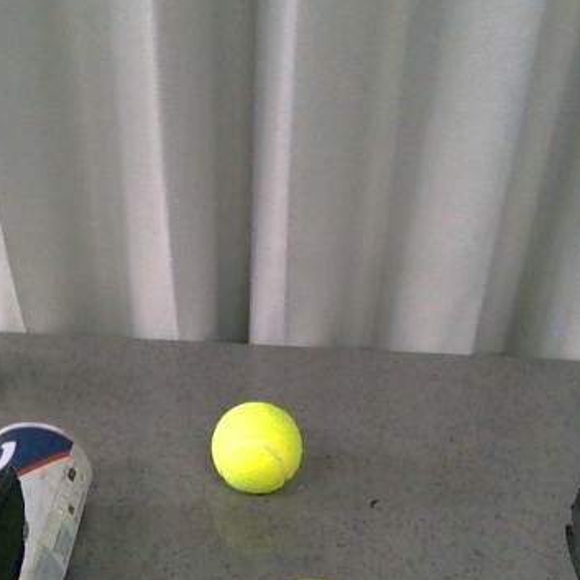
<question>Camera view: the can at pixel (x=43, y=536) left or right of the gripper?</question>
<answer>left</answer>
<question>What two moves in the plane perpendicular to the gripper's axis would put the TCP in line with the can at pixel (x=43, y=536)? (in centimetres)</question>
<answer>12.0 to the left and 21.9 down</answer>
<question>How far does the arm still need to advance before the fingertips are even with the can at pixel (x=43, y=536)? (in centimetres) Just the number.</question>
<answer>19.9</answer>
